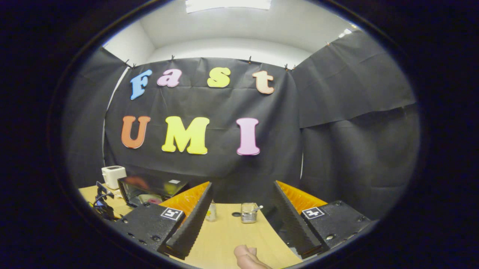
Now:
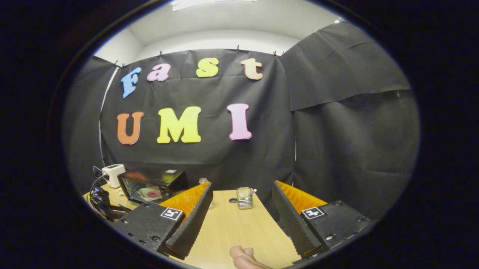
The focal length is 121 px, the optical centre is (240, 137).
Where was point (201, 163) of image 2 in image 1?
[205, 176]
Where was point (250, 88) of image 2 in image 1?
[260, 102]
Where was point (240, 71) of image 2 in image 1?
[251, 83]
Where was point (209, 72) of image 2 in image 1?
[220, 82]
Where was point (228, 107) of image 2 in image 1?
[237, 121]
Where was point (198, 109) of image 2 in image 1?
[207, 120]
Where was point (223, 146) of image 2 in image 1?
[229, 160]
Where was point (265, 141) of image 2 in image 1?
[273, 158]
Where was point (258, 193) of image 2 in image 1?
[262, 209]
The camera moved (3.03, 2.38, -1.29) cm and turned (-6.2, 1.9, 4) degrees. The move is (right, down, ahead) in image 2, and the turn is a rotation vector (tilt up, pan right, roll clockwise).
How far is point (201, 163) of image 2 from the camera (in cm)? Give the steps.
In image 1: (205, 176)
Lens distortion: too large to triangulate
Depth ≈ 81.7 cm
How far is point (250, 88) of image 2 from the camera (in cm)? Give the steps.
In image 1: (260, 102)
Lens distortion: too large to triangulate
Depth ≈ 91.8 cm
